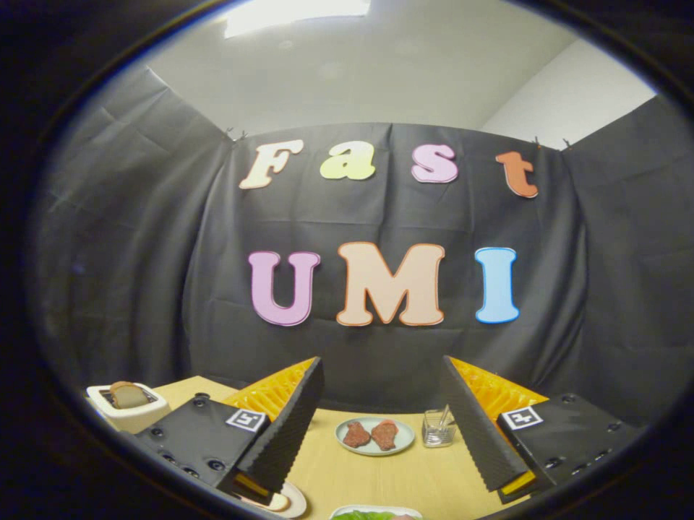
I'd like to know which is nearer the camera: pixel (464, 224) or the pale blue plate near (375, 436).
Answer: The pale blue plate near (375, 436) is in front.
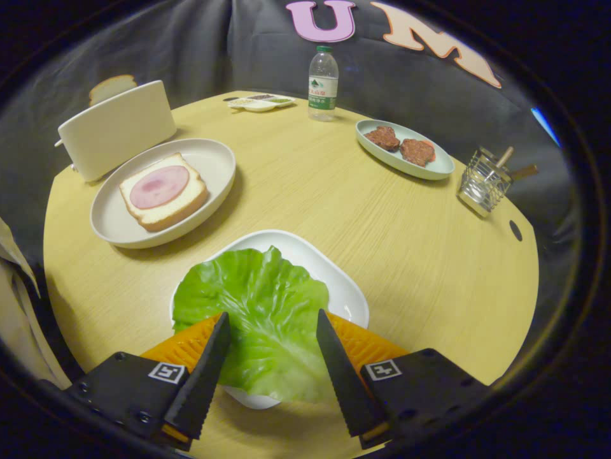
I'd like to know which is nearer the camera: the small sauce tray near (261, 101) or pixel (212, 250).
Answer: Pixel (212, 250) is in front.
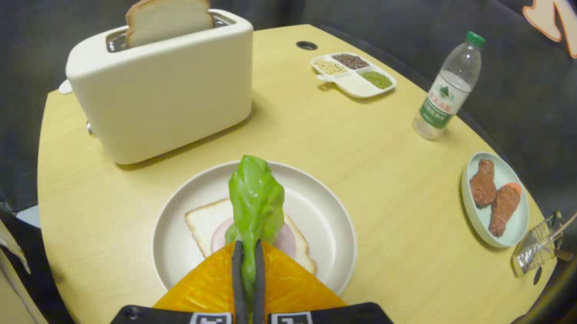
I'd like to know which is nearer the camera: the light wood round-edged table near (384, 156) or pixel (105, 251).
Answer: Pixel (105, 251) is in front.
